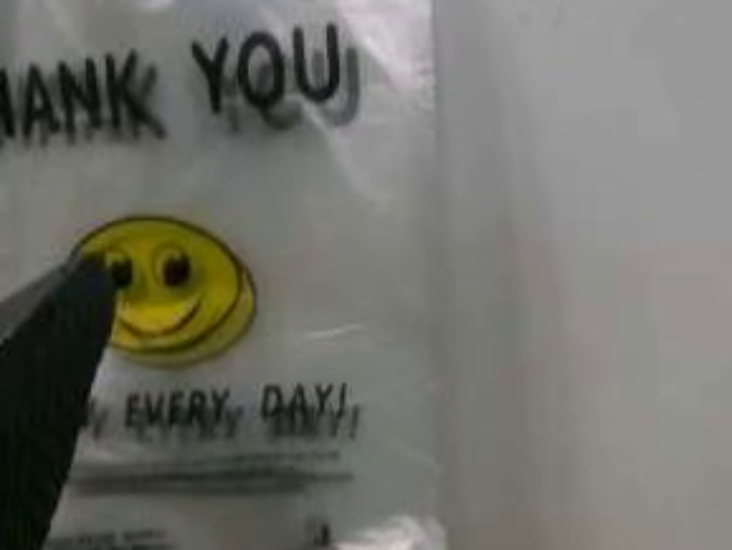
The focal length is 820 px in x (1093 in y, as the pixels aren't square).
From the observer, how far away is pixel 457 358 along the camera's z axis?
51.0 centimetres

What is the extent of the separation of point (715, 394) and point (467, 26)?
23.1cm

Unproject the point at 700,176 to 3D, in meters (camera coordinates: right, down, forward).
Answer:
(0.196, -0.043, 0.480)

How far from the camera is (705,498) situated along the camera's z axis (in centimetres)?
52.5

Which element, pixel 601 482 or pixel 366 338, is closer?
pixel 366 338

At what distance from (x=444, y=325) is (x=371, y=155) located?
10.9 centimetres

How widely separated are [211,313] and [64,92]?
0.123 metres

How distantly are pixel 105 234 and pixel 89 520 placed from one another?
0.129 m

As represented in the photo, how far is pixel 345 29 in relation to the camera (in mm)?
428

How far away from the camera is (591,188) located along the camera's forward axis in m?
0.484

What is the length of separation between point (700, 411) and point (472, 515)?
15.1 cm

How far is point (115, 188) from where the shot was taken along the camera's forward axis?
46.3 centimetres

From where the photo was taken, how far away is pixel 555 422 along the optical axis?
518 mm

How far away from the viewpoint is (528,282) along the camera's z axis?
49.9 centimetres

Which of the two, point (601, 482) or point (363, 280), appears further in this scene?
point (601, 482)

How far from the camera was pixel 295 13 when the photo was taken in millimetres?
430

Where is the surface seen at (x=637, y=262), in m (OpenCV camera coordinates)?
(0.162, -0.006, 0.493)

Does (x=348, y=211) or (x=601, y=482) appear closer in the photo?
(x=348, y=211)

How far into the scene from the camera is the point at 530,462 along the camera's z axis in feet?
1.722

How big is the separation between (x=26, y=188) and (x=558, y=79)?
30.9cm

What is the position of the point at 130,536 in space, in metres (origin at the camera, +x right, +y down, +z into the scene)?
(-0.140, 0.116, 0.486)
